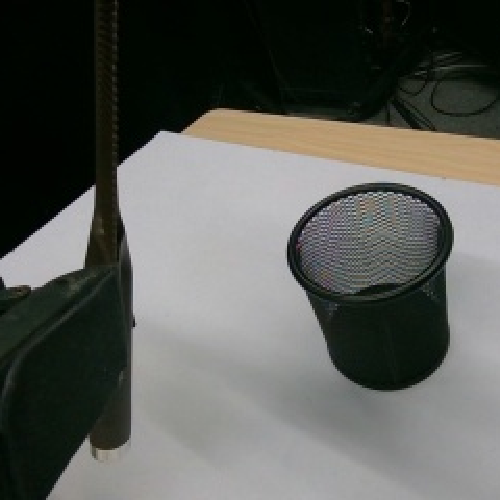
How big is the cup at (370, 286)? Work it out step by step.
Physical span ≈ 12.8 cm
Endpoints: (370, 184), (370, 388)
Span in pixels = 388 - 184 = 204 px
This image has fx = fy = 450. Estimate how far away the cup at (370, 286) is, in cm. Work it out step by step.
Depth = focal length · physical span / span in pixels = 450 · 12.8 / 204 = 28.2 cm
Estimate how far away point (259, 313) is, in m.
0.356
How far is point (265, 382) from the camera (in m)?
0.312
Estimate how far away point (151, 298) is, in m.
0.397
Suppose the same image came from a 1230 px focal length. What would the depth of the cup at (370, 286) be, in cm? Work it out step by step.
Depth = focal length · physical span / span in pixels = 1230 · 12.8 / 204 = 77.2 cm
